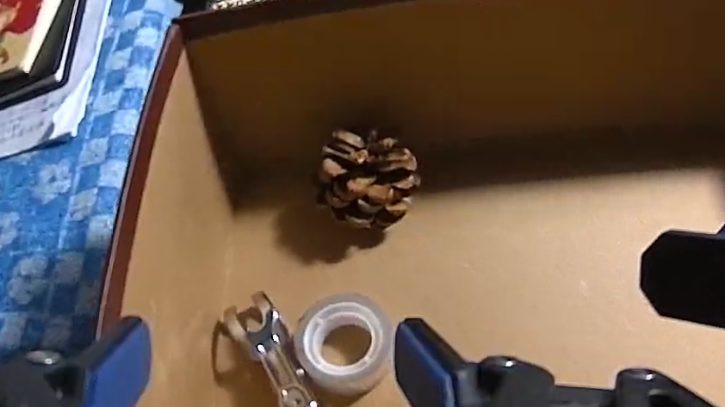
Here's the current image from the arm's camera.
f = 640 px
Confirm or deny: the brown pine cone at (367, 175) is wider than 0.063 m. No.
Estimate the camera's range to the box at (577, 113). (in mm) 317 mm.
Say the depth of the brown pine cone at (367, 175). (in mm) 305 mm.
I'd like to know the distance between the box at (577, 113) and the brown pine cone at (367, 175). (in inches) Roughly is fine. 5 in.
